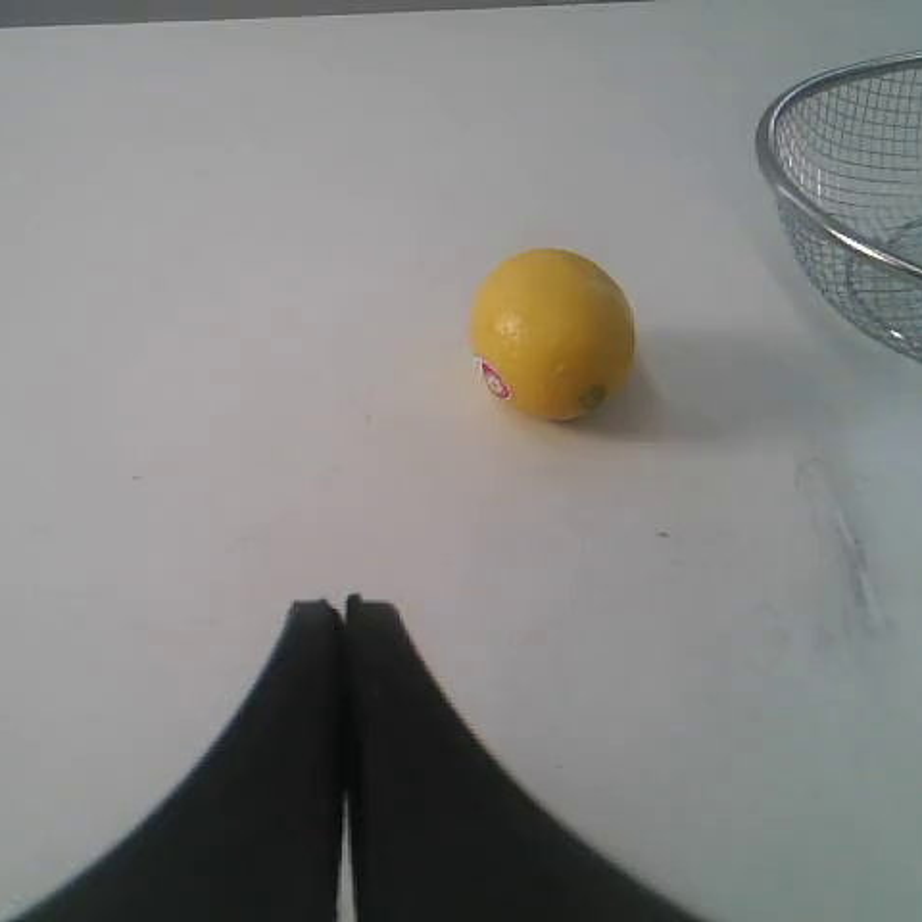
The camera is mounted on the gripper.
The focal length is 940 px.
Operator: Which side of the fingers is the lemon at 554,337 on, and how far over? Tell me briefly.
Robot: Close to 72 millimetres to the right.
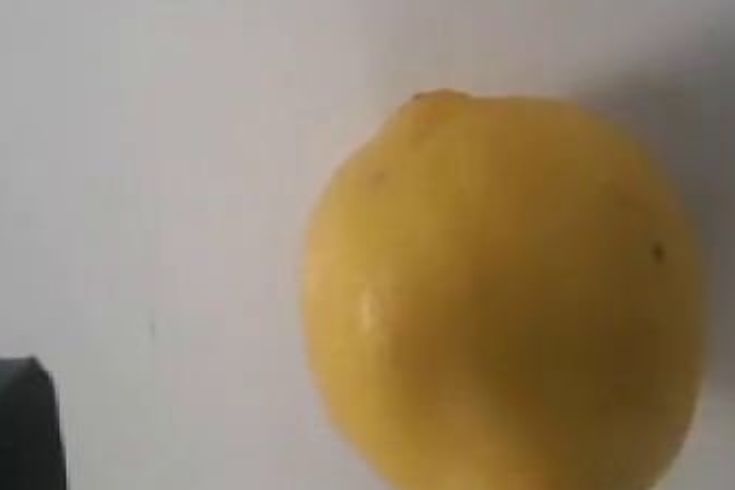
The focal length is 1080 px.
Operator: Which side of the fingers is the fruit at 506,318 on, and how far over? Tell me briefly.
Robot: Close to 12 millimetres to the right.
